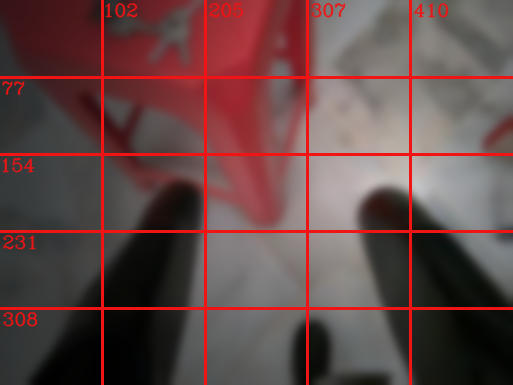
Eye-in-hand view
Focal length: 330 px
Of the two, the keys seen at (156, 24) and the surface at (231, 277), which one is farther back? the surface at (231, 277)
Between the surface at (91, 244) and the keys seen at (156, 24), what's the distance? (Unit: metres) roughly 0.562 m
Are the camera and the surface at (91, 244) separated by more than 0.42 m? yes
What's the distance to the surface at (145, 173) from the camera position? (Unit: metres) roughly 0.597 m
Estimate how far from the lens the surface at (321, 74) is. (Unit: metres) roughly 0.755 m
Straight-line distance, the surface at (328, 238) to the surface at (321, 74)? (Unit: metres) roughly 0.379 m
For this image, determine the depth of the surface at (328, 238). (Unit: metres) roughly 0.658 m
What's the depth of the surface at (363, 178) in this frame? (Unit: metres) roughly 0.684 m
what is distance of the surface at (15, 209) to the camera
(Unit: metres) roughly 0.736 m
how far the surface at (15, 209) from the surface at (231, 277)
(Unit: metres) roughly 0.520 m
